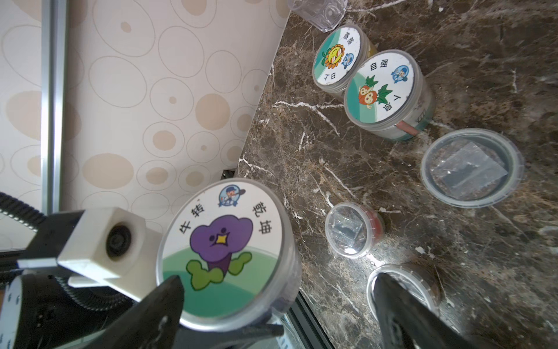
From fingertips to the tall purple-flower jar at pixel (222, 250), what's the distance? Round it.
5 centimeters
